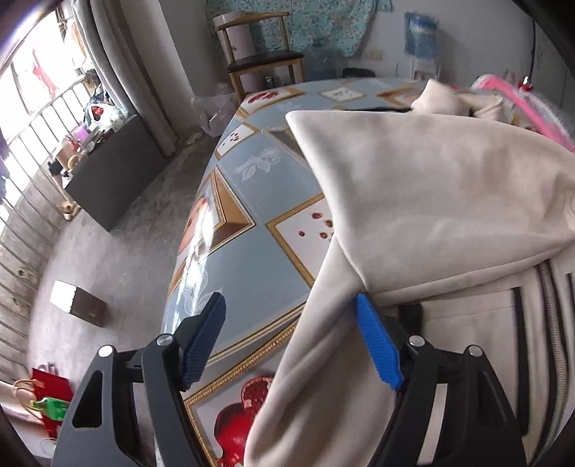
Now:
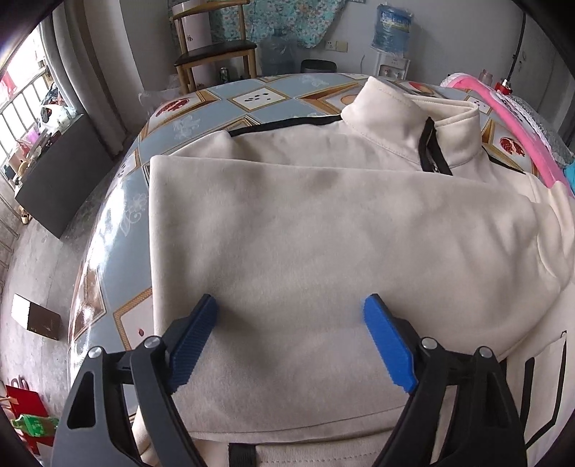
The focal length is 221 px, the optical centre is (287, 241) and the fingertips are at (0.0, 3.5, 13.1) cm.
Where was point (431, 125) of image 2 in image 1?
[472, 113]
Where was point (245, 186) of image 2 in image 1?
[373, 127]
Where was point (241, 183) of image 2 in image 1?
[369, 125]
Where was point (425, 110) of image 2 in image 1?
[467, 103]
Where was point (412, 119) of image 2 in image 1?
[461, 108]
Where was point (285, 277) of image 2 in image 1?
[416, 183]
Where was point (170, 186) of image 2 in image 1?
[315, 128]
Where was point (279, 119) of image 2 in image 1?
[371, 108]
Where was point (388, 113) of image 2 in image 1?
[445, 104]
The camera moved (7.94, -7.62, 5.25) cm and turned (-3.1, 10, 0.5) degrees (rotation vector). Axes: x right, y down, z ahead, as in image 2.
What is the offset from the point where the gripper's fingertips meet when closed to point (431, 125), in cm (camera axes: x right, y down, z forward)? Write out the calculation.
Match in image 1: (472, 113)
Lens distortion: too large to triangulate
Depth by eye ≈ 16.4 cm
Right of the camera ≈ 14.4 cm
Down from the camera ≈ -11.7 cm
From the fingertips = (right, down, depth) - fingertips = (14.4, -11.7, 16.4) - (0.0, 3.5, 13.1) = (14.4, -15.2, 3.3) cm
Is that point where the fingertips would close? no
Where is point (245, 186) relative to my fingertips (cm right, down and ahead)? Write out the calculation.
Match in image 1: (373, 127)
Lens distortion: too large to triangulate
Depth by eye ≈ 15.3 cm
Right of the camera = (x - centre x) · depth / focal length = (245 - 287) · 15.3 / 221 = -2.9 cm
Down from the camera = (y - centre y) · depth / focal length = (186 - 241) · 15.3 / 221 = -3.8 cm
From the fingertips = (right, down, depth) - fingertips = (-2.9, -3.8, 15.3) - (0.0, 3.5, 13.1) = (-2.9, -7.3, 2.2) cm
Is that point where the fingertips would close? no
